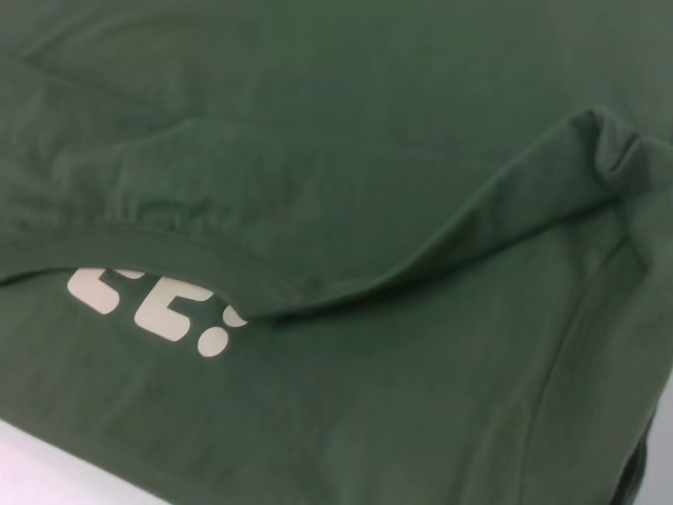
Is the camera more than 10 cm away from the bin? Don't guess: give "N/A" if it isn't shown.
N/A
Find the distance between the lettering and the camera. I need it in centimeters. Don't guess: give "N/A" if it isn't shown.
29.0 cm
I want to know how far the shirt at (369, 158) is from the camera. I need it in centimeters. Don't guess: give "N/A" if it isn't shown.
31.1 cm
